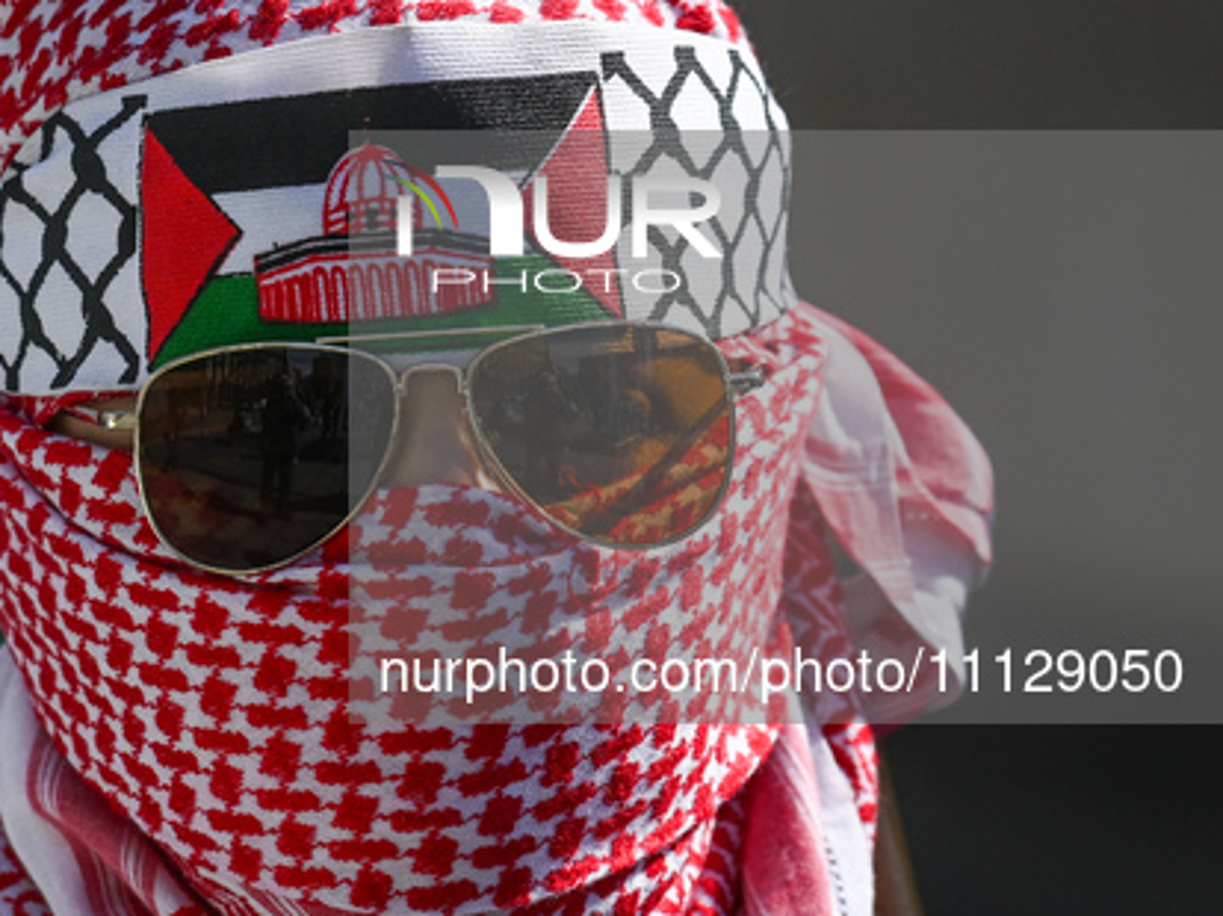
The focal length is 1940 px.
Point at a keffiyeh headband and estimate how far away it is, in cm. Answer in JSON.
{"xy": [353, 107], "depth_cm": 44.2}
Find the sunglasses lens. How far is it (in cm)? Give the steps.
Pixel: (610, 426)
Edge pixels: (471, 379), (728, 468)
Apparent size = √((728 − 471)² + (468 − 379)²) = 272 px
Real size ≈ 6.2 cm
Depth = focal length × real size ÷ apparent size = 1940 × 6.2 ÷ 272 = 44.2 cm
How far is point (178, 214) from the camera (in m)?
0.449
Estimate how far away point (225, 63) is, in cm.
44.6
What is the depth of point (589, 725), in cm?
44.7
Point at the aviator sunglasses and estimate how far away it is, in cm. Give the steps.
Pixel: (347, 406)
Edge pixels: (87, 418), (731, 418)
Apparent size = 731 − 87 = 644 px
Real size ≈ 14.5 cm
Depth = focal length × real size ÷ apparent size = 1940 × 14.5 ÷ 644 = 43.7 cm
